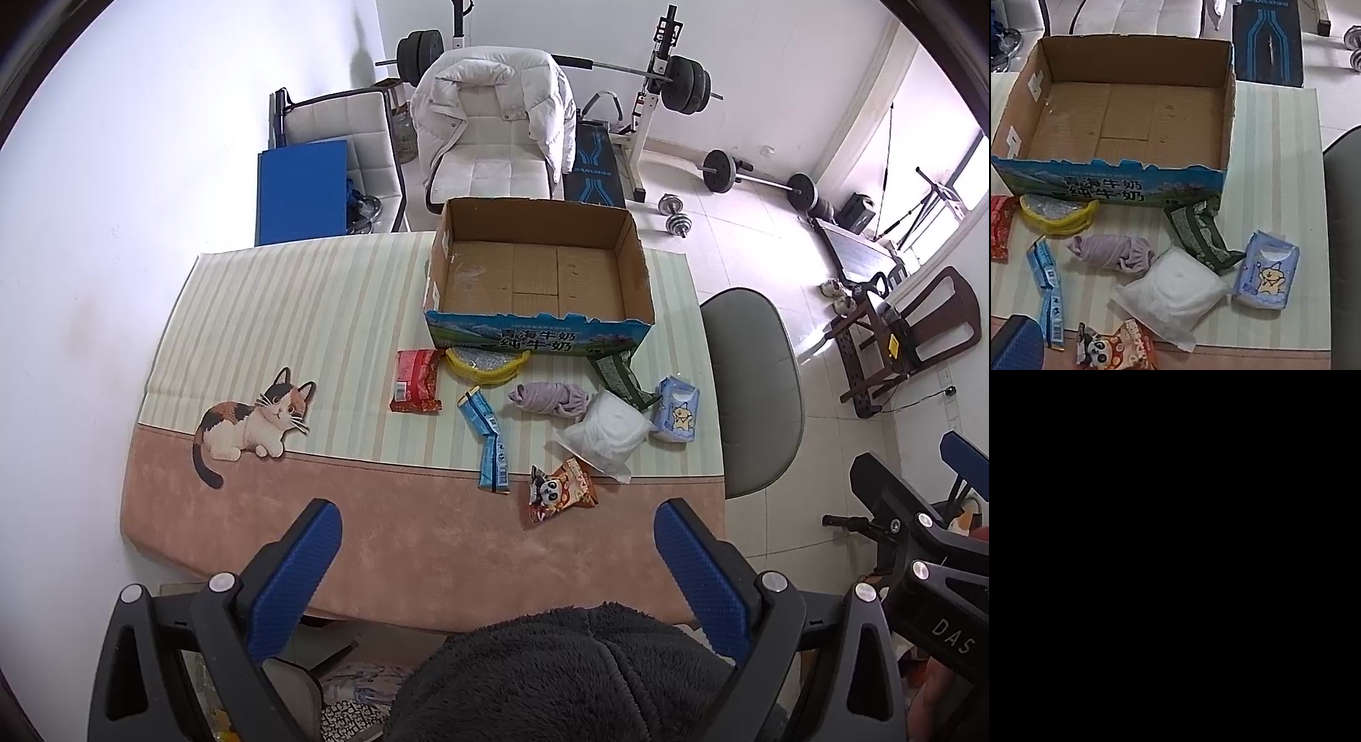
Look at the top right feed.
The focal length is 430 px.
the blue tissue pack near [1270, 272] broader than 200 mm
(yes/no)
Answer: No.
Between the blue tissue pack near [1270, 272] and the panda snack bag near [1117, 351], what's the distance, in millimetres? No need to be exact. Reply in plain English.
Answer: Looks like 223 mm.
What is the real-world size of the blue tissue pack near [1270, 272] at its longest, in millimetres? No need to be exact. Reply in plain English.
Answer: Looks like 100 mm.
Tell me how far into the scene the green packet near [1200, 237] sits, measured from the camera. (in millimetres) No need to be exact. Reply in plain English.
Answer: Roughly 552 mm.
